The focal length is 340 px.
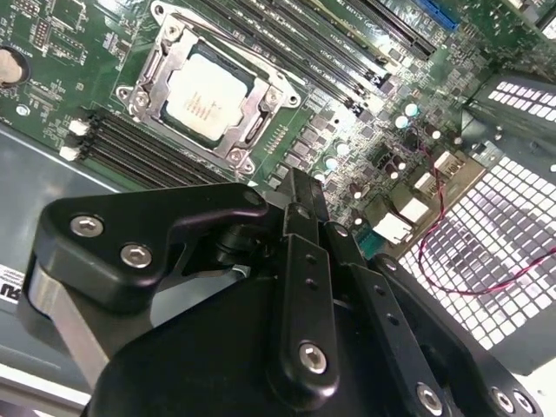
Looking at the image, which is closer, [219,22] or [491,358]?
[491,358]

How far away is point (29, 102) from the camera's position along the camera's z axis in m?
0.23

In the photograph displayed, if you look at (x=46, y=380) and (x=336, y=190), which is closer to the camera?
(x=46, y=380)

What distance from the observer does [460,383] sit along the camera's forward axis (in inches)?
3.33

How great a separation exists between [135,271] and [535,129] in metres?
0.19

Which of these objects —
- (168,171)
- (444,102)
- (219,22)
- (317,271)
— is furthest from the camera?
(168,171)

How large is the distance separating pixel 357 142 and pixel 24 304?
0.684 feet

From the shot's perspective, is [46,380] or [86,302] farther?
[46,380]

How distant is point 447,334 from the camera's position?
94 mm

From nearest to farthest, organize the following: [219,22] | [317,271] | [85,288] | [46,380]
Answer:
[85,288] → [317,271] → [46,380] → [219,22]

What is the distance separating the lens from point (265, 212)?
11.2cm

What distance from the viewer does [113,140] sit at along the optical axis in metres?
0.24

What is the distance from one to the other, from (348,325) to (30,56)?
9.71 inches

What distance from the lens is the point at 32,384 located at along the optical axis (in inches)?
5.03

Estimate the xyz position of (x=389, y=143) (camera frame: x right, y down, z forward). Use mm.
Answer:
(79, -44, 239)

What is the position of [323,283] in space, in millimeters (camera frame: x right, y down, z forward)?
(12, 19, 85)

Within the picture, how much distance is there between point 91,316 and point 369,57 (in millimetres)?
206

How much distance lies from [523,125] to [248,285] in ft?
0.57

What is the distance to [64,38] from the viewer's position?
0.21 meters

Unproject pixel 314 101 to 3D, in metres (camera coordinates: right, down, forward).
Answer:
(0.025, -0.069, 0.226)

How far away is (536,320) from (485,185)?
0.289 ft

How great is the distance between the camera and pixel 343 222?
269 millimetres

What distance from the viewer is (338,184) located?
0.25 m
